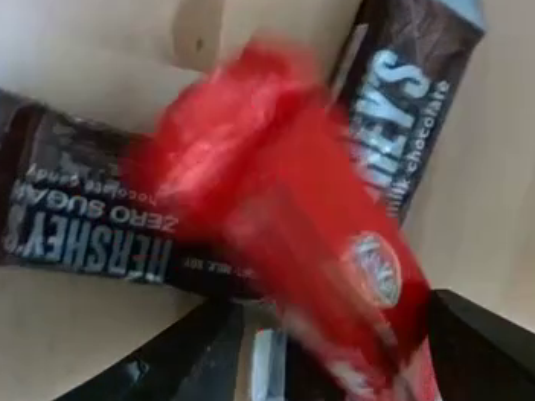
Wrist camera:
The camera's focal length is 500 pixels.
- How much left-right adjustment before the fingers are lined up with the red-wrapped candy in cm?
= left by 1.0
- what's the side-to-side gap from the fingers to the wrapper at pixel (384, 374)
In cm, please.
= right by 0.7
